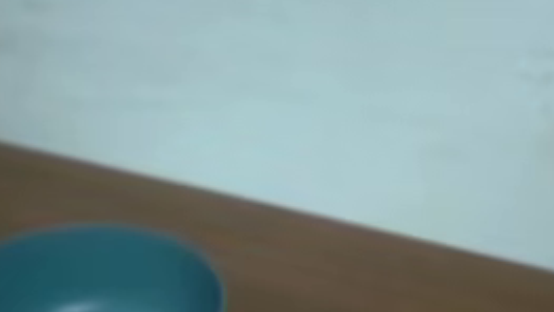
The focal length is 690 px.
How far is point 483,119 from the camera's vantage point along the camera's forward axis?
2.074ft

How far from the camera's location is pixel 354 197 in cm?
70.6

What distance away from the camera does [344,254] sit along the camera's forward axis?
0.656m

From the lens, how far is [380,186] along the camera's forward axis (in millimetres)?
691

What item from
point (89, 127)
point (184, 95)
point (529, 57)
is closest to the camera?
point (529, 57)

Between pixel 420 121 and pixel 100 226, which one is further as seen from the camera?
pixel 420 121

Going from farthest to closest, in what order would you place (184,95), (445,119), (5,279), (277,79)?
(184,95)
(277,79)
(445,119)
(5,279)

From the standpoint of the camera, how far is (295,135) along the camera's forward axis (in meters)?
0.706

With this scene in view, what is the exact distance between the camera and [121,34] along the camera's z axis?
73.9 centimetres

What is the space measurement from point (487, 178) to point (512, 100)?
0.079 metres

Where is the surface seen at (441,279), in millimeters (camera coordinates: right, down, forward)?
(154, 116, 627)

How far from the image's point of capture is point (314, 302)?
57.7cm

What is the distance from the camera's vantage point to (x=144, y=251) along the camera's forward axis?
459 mm

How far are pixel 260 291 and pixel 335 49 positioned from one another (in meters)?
0.240

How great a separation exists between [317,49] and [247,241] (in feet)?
0.644

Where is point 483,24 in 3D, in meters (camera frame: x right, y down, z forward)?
(0.181, -0.114, 0.605)

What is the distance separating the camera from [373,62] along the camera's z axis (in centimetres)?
65.2

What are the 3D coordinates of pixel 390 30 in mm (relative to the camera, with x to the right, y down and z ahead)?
(105, -113, 637)

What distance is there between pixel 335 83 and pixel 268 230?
16.1 centimetres

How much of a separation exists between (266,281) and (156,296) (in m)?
0.163

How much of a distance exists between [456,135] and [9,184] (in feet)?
1.545

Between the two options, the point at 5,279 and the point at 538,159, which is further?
the point at 538,159
